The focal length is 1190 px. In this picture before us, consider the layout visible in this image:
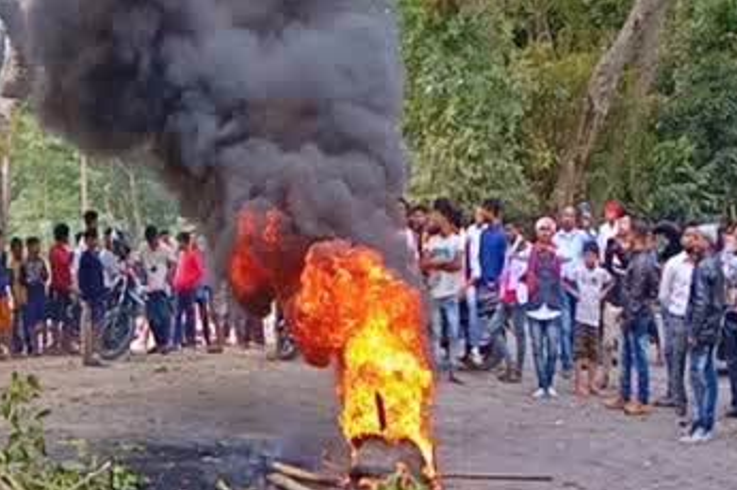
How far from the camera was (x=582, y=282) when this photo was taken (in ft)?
37.3

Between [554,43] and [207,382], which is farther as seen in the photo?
[554,43]

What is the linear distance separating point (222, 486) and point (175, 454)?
3.44 ft

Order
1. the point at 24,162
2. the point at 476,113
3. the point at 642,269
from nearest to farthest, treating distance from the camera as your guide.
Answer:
the point at 642,269
the point at 476,113
the point at 24,162

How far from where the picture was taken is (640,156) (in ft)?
67.2

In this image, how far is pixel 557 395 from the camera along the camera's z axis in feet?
38.1

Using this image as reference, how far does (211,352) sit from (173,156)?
544 cm

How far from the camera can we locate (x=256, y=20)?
9.15 meters

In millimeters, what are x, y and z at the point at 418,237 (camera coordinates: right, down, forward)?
(532, -72, 12829)

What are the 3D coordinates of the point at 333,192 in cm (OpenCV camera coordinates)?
(-25, -36, 828)

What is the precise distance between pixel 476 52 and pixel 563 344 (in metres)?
7.53

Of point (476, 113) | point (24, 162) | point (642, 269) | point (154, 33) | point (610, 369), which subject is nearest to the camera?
point (154, 33)

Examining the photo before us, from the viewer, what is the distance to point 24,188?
3221cm

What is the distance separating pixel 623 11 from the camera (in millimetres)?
20537

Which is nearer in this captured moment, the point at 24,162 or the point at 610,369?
the point at 610,369

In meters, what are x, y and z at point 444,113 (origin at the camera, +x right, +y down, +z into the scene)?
(1.14, -1.97, 18.29)

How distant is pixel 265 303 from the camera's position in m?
8.90

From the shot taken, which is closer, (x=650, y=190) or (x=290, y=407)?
(x=290, y=407)

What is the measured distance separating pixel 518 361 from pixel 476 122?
654 centimetres

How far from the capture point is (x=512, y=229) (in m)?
12.7

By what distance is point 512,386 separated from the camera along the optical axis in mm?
12085

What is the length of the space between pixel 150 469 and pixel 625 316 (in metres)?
4.82

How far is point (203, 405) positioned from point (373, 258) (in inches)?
121
